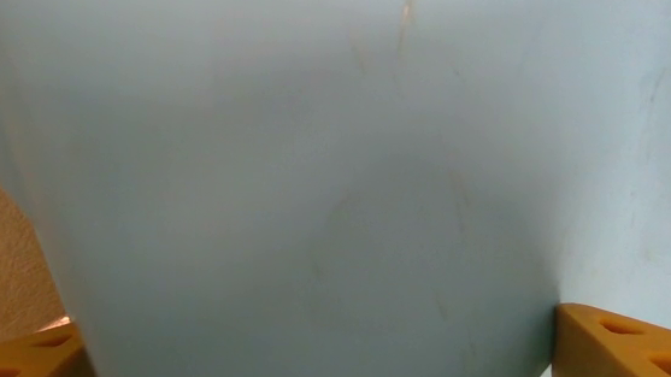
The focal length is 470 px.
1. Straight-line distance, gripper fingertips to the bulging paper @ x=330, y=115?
roughly 4.6 centimeters
